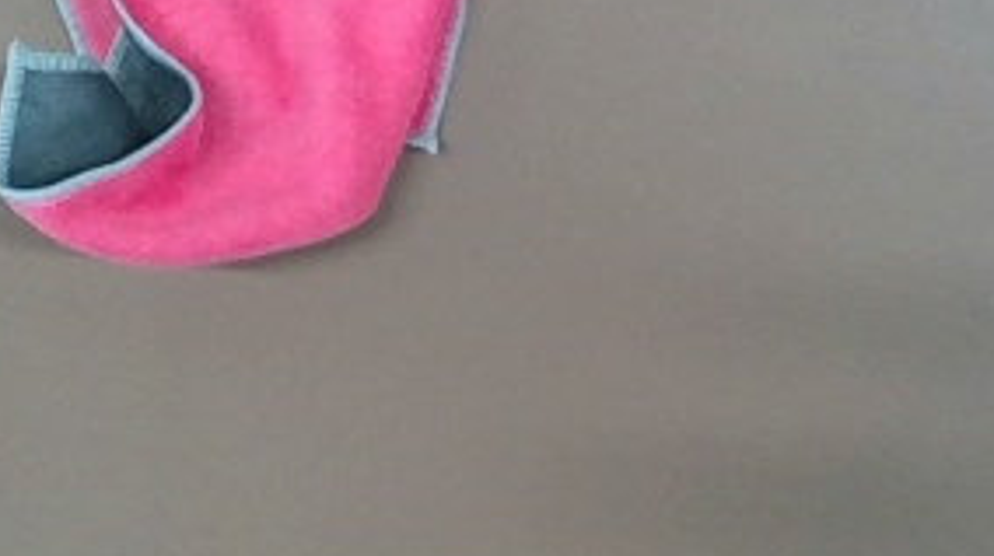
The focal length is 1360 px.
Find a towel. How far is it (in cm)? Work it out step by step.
Pixel: (232, 89)
Opposite edges: (3, 81), (443, 115)
Size in pixels = √((443 - 3)² + (115 - 81)²) = 441 px
Real size ≈ 17.5 cm
Distance from the camera = focal length × real size / size in pixels = 1360 × 17.5 / 441 = 54.0 cm
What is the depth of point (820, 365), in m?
0.575
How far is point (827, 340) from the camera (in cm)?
57.4
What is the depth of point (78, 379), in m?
0.575
